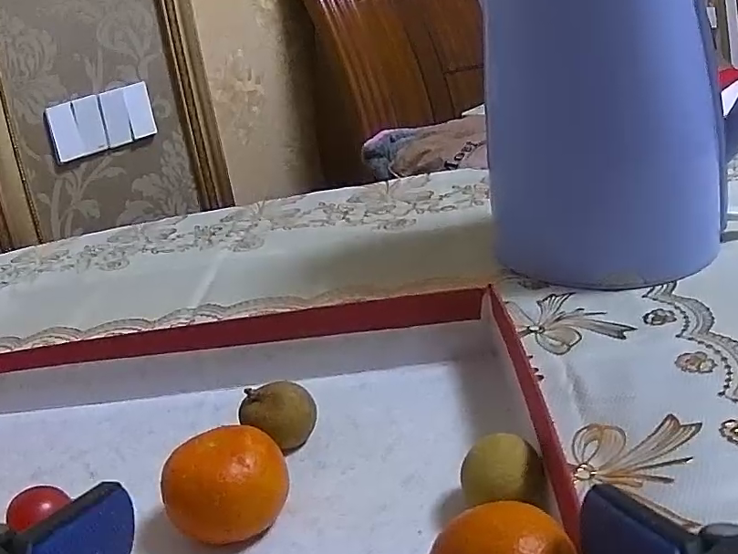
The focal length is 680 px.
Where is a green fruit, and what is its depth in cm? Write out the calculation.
Location: (282, 409)
Endpoints: (247, 389), (311, 431)
Apparent size = sqrt((311 - 247)^2 + (431 - 389)^2) = 77 px
Actual size: about 3.0 cm
Depth = focal length * actual size / apparent size = 680 * 3.0 / 77 = 26.5 cm
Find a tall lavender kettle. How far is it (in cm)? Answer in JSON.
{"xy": [611, 138], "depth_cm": 34.1}
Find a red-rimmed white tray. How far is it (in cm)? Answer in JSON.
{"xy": [409, 381], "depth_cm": 30.6}
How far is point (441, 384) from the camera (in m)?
0.298
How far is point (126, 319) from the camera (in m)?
0.444
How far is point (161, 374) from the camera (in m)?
0.327
